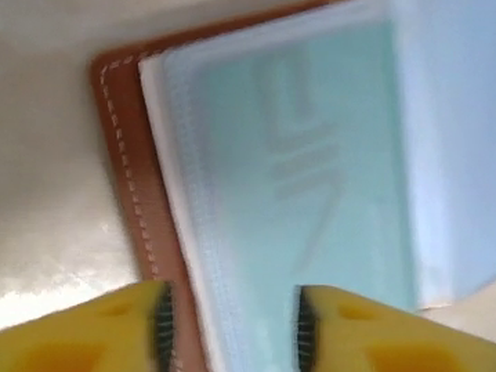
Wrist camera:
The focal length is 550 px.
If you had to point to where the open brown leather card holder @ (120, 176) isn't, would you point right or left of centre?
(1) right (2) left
1
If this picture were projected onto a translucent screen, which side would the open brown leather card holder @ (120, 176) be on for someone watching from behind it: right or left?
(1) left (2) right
2
